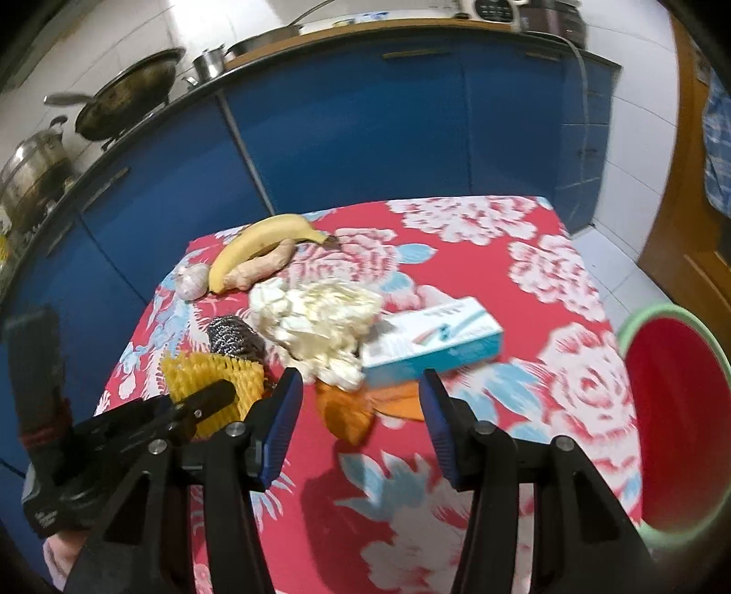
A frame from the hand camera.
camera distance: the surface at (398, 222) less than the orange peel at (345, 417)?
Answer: Nope.
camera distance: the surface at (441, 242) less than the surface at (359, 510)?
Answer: Nope.
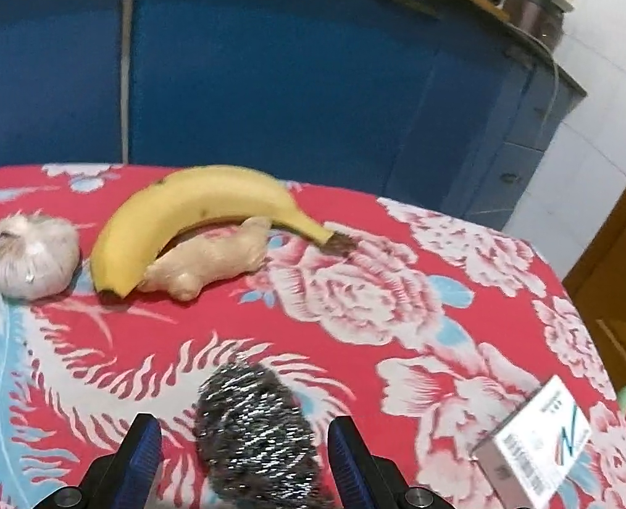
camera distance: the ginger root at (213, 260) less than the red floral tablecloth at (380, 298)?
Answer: Yep.
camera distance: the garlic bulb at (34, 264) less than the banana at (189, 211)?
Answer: Yep.
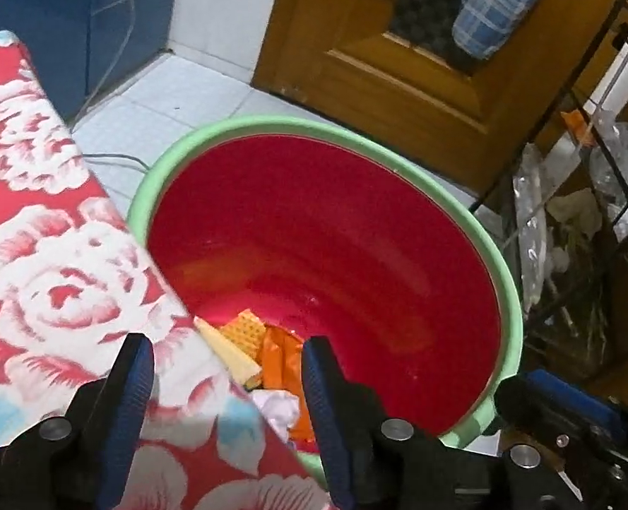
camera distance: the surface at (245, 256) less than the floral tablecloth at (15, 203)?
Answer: Nope.
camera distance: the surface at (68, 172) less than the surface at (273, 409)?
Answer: Yep.
